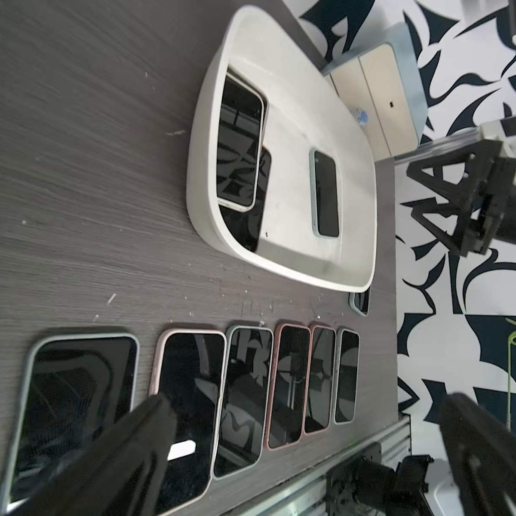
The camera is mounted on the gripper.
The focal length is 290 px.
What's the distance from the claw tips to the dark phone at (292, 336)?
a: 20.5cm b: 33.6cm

b

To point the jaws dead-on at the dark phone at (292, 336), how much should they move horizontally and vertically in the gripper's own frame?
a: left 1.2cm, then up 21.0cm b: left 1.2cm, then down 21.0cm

b

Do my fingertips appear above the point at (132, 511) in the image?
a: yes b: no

a

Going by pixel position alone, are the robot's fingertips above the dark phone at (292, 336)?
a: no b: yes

a

